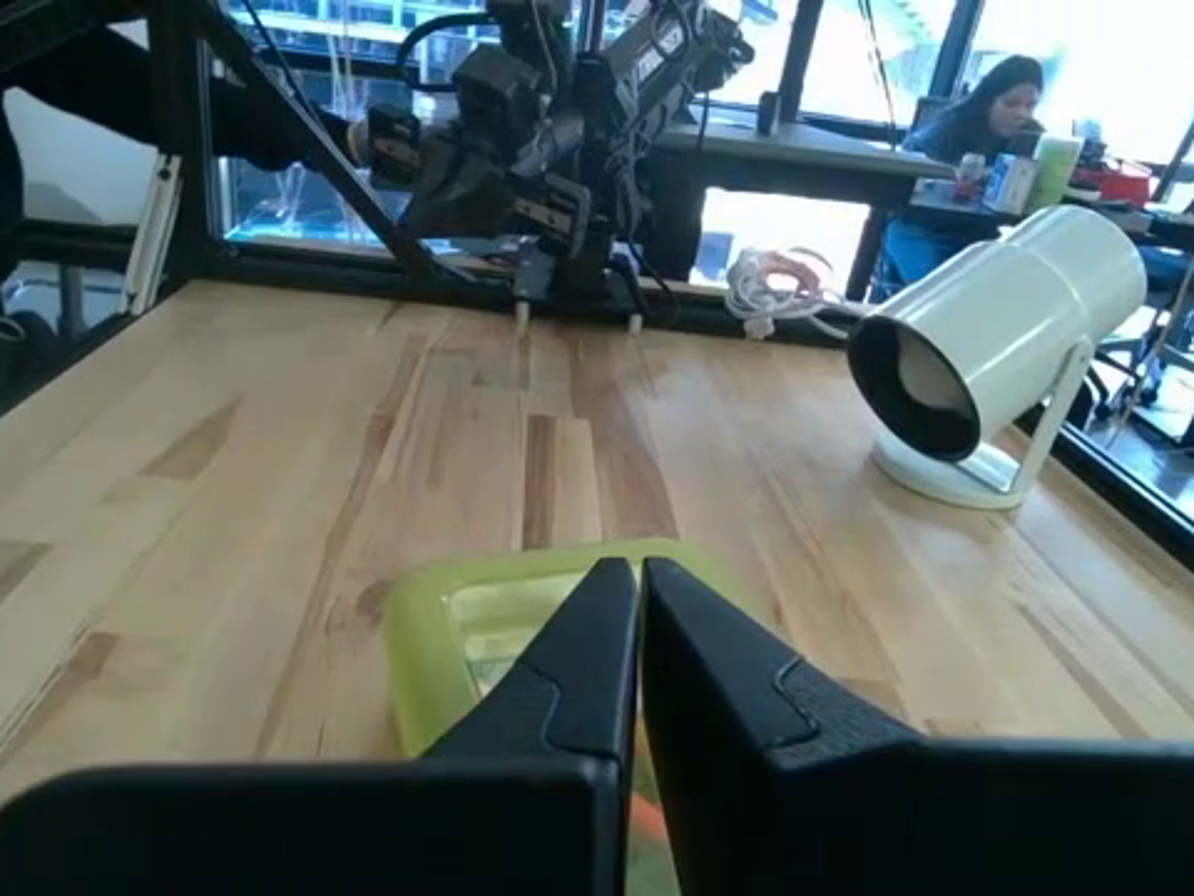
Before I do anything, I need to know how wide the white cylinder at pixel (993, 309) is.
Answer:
around 12.0 cm
